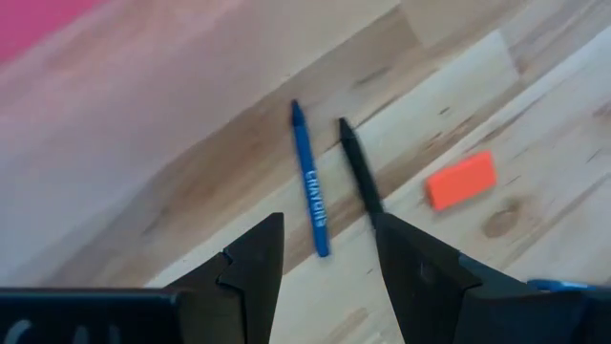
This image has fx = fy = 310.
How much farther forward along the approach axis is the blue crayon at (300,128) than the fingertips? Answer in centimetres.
6.9 centimetres.
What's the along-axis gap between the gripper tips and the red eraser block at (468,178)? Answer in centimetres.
8.5 centimetres.
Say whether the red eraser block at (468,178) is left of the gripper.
No.
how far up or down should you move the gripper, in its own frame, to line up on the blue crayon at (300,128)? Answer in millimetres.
22 millimetres up.
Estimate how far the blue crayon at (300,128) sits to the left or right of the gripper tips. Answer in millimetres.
14 millimetres to the left.
